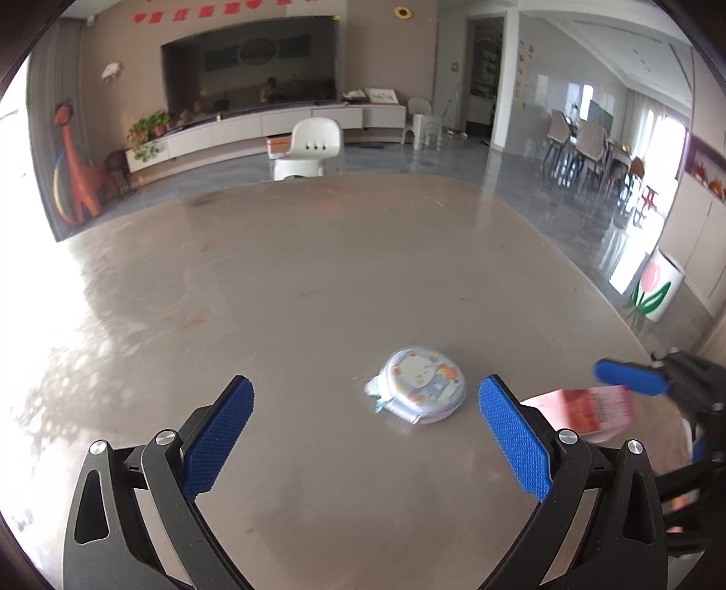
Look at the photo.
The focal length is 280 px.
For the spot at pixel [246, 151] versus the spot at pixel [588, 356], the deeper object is the spot at pixel [246, 151].
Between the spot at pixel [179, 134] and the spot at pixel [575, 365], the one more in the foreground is the spot at pixel [575, 365].
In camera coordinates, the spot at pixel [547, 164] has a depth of 2.86 m.
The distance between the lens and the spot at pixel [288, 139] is 1.93 m.
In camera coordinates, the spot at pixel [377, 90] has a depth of 2.03 m.
